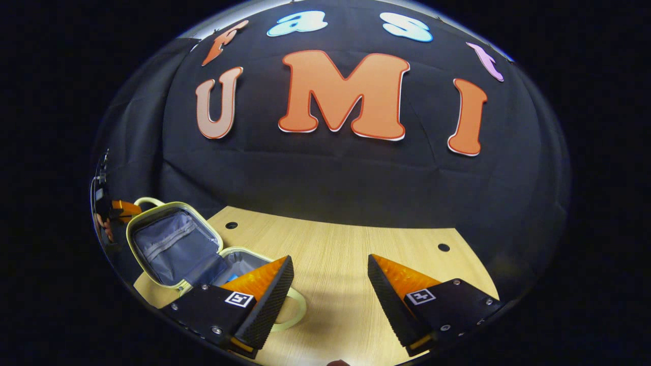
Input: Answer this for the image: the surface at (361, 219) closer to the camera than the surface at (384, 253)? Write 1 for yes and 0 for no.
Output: 0
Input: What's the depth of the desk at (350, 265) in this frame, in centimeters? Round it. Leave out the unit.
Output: 45
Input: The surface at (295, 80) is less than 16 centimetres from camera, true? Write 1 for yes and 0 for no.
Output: 0
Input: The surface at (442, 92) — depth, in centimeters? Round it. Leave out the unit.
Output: 31
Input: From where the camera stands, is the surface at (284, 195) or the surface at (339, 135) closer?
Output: surface at (339, 135)
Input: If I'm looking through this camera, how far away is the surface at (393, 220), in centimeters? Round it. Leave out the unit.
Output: 58
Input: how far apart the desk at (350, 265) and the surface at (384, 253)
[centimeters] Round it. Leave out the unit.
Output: 13
